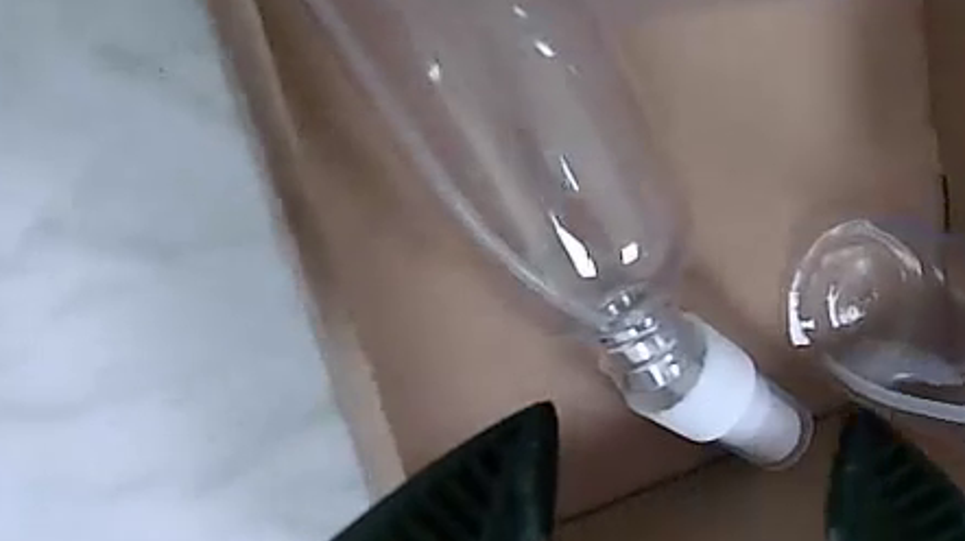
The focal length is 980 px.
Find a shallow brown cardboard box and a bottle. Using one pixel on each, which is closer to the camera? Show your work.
Shallow brown cardboard box: pixel (959, 103), depth: about 24.2 cm
Bottle: pixel (498, 88), depth: about 20.2 cm
Depths: 20.2 < 24.2
Closer to the camera: bottle
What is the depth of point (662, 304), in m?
0.224
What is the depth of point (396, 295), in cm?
20.7
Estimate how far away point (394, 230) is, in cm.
20.4
